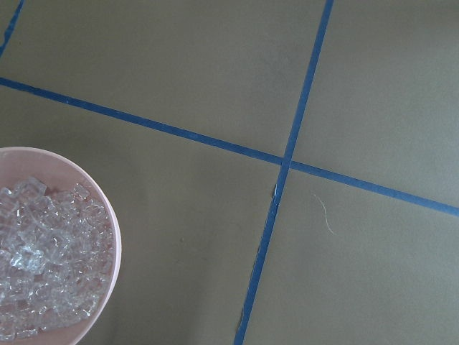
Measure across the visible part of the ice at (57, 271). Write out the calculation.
True size ~ 13.9 cm
Edge pixels: (57, 192), (57, 328)
Size in pixels = 328 - 192 = 136 px
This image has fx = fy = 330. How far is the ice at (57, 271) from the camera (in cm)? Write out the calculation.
Depth = focal length * true size / size in pixels = 330 * 13.9 / 136 = 33.7 cm
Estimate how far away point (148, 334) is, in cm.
37.2
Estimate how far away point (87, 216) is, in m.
0.36
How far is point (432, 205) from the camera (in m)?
0.41
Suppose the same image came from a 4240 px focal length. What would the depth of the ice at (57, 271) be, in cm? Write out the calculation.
Depth = focal length * true size / size in pixels = 4240 * 13.9 / 136 = 433.4 cm
